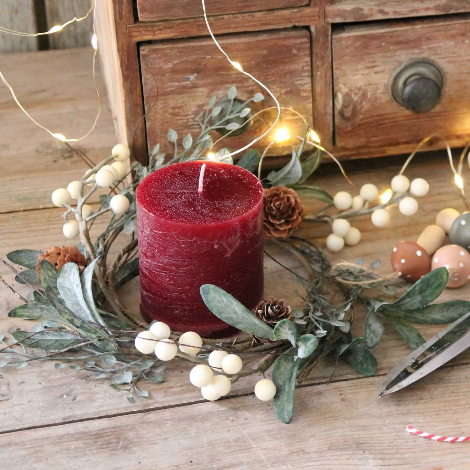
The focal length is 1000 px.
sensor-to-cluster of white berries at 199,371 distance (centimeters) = 49.2
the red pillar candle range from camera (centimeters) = 51.2
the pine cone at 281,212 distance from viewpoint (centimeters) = 59.8
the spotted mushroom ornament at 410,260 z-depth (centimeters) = 57.7
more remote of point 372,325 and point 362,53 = point 362,53
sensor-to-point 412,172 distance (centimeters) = 71.0
